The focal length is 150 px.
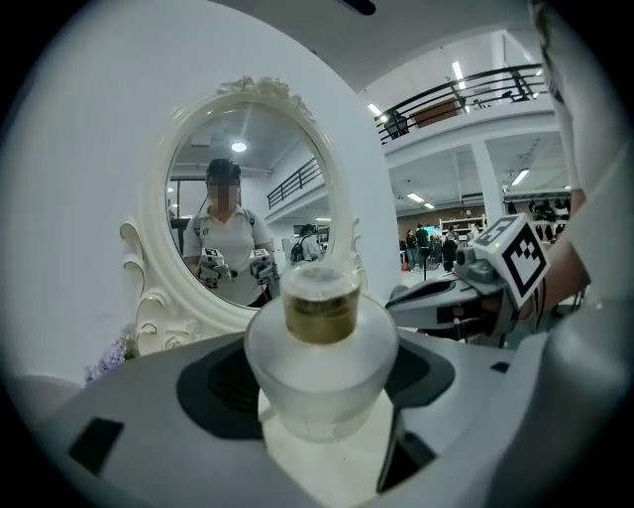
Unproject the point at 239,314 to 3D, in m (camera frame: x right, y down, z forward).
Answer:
(-0.156, 0.118, 0.265)

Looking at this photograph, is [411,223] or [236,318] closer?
[236,318]

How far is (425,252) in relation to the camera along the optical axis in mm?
2574

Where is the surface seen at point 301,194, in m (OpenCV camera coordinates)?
(-0.050, -0.182, 0.439)

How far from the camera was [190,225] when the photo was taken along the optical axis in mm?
246

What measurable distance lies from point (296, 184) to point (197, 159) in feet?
0.892

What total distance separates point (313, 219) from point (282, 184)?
0.141 m

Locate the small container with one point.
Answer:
[320, 362]

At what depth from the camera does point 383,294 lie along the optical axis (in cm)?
71.1

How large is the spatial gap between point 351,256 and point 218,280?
1.268 ft

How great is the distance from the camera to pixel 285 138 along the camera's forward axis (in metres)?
0.385

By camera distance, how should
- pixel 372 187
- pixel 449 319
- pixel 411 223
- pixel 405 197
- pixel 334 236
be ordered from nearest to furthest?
pixel 449 319, pixel 334 236, pixel 372 187, pixel 405 197, pixel 411 223

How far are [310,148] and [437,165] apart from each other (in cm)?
332.5

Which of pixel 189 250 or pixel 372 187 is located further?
pixel 372 187

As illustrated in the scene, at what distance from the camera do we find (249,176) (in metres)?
0.334

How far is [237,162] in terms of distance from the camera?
0.306 metres

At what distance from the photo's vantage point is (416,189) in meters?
3.882

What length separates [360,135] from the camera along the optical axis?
640 millimetres
